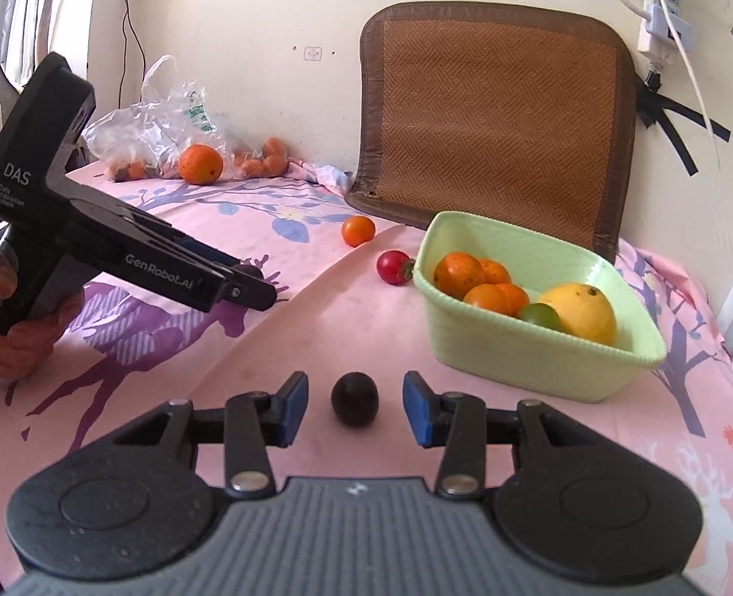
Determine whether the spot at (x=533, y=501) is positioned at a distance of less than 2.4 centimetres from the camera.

No

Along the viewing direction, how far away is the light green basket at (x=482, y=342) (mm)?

Depth: 183 millimetres.

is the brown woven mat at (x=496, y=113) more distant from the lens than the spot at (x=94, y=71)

No

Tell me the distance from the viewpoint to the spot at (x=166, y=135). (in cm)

Somewhere near 49 centimetres.

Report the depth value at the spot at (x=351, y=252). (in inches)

Depth: 12 inches.

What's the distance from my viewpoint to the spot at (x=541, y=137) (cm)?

Approximately 38 centimetres.

